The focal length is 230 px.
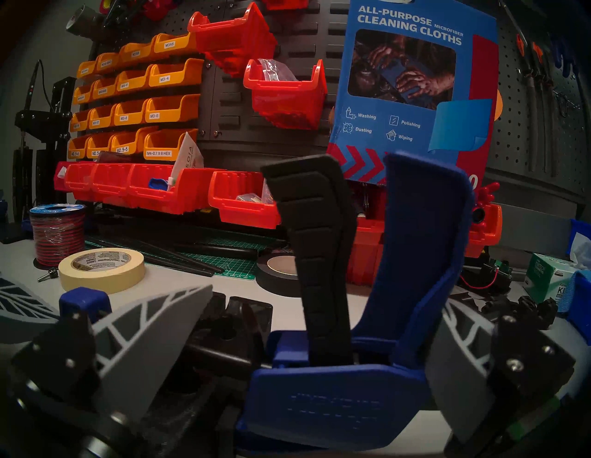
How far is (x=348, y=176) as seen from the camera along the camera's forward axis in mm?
247

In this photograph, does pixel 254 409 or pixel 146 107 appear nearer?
pixel 254 409

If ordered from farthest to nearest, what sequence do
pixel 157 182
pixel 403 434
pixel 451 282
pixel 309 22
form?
pixel 309 22 > pixel 157 182 > pixel 403 434 > pixel 451 282

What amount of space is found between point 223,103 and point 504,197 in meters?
0.623

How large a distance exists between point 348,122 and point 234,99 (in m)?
0.329

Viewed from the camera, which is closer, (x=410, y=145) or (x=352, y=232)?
(x=352, y=232)

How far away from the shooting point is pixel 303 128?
412mm

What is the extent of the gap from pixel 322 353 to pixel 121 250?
36.1 cm

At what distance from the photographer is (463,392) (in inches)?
1.95

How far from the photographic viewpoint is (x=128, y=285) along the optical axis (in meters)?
0.264

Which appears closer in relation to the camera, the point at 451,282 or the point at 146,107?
the point at 451,282

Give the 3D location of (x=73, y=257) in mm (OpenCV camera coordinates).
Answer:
(-306, 43, 265)

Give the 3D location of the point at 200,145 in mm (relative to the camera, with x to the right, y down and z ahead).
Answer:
(-206, -186, 493)

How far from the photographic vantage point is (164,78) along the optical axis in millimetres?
398

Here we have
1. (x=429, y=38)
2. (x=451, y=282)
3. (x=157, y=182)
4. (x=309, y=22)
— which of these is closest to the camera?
(x=451, y=282)

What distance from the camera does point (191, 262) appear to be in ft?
1.157

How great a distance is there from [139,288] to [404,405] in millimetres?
309

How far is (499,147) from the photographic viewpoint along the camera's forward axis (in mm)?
367

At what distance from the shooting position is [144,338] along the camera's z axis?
6.1cm

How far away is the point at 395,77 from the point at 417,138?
67mm

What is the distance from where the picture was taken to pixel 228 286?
30.6 centimetres

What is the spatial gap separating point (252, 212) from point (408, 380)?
253 mm

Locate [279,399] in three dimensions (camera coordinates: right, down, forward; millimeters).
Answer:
(-5, 68, 81)
